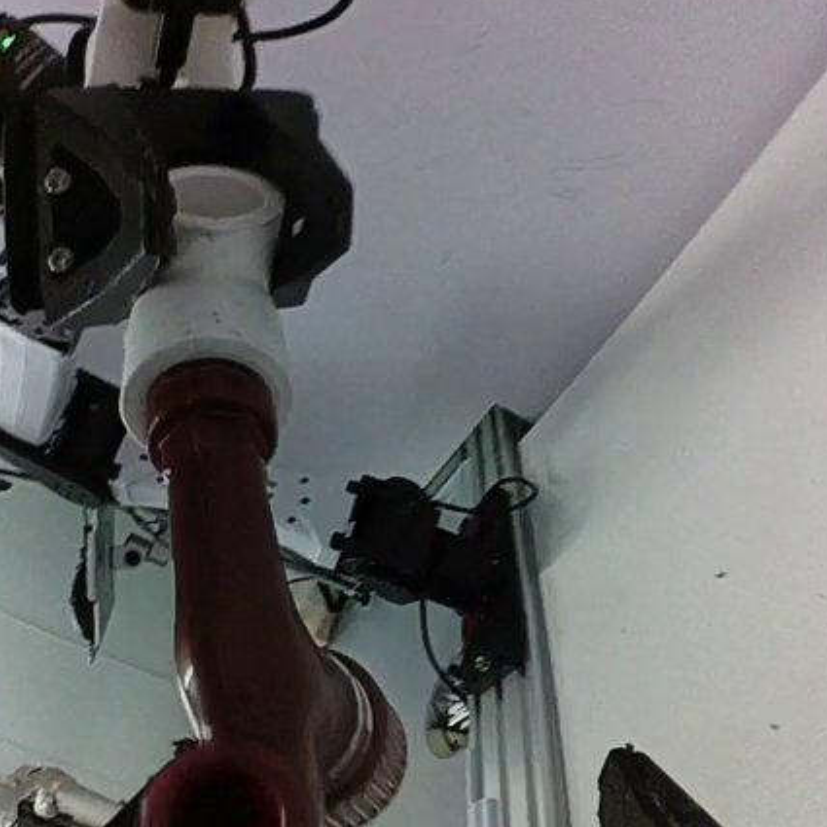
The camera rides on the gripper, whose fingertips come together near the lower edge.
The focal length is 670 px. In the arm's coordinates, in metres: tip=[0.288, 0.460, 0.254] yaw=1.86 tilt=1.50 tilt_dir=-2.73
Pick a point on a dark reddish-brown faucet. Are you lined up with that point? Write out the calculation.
Dark reddish-brown faucet: at (294, 761)
Going straight down, the gripper lands at: (419, 791)
Offset right in the image ≈ 0.007 m (as if seen from straight overhead; perspective puts the point's pixel left of the landing spot)
Offset up in the image ≈ -0.005 m (as if seen from straight overhead; perspective puts the point's pixel above the landing spot)
Image right, in the arm's axes = (cos(yaw), sin(yaw)) = (cos(1.86), sin(1.86)) = (-0.285, 0.958)
Image up, in the arm's axes = (-sin(yaw), cos(yaw)) = (-0.958, -0.285)
Move = offset right · image right + offset up · image up = 0.007 · (-0.285, 0.958) + (-0.005) · (-0.958, -0.285) = (0.003, 0.008) m
New position = tip + move = (0.288, 0.460) + (0.003, 0.008) = (0.291, 0.468) m
Distance to move = √(0.003² + 0.008²) = 0.009 m
Lined up (within 0.02 m)? 0.009 < 0.02, so yes
